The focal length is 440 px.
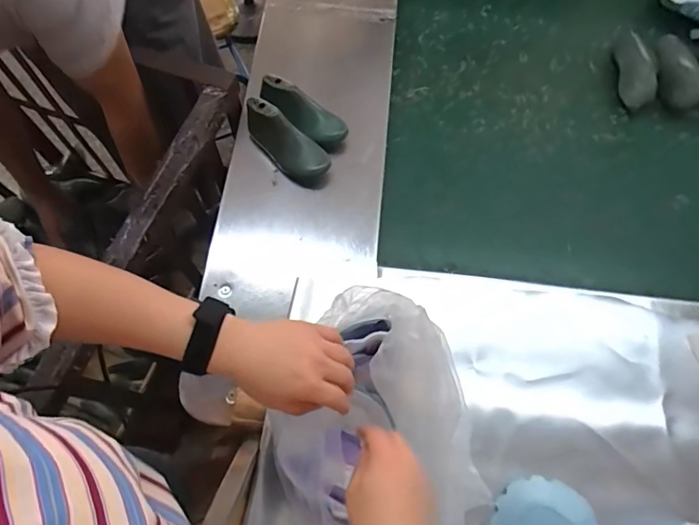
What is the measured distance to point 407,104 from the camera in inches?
30.91

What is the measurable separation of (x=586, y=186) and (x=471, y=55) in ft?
1.013

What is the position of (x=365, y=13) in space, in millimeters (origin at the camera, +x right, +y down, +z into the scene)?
(27, -453, 819)

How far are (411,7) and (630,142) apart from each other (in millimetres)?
450

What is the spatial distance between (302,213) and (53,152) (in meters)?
1.003

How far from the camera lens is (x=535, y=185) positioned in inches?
29.21

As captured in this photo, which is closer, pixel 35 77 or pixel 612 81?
pixel 612 81

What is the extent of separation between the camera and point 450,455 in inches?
19.70

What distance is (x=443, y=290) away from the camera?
0.634 meters

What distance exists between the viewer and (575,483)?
0.549 m

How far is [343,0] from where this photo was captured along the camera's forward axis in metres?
0.837

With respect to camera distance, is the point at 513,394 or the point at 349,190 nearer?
the point at 513,394

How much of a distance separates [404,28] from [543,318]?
569mm

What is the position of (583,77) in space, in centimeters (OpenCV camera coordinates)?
(40.5, -32.4, 82.5)

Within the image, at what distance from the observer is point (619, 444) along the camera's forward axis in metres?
0.591

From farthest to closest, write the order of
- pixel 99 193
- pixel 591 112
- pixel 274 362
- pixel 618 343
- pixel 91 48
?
1. pixel 99 193
2. pixel 591 112
3. pixel 618 343
4. pixel 91 48
5. pixel 274 362

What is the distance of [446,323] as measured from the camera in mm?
621

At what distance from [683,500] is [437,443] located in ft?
1.011

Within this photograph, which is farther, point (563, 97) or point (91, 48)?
point (563, 97)

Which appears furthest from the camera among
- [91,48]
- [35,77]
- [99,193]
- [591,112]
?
[99,193]

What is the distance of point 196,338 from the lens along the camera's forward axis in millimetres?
361

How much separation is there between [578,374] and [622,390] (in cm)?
5.3

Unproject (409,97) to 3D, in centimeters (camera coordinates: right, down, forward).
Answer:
(10.2, -28.6, 78.9)
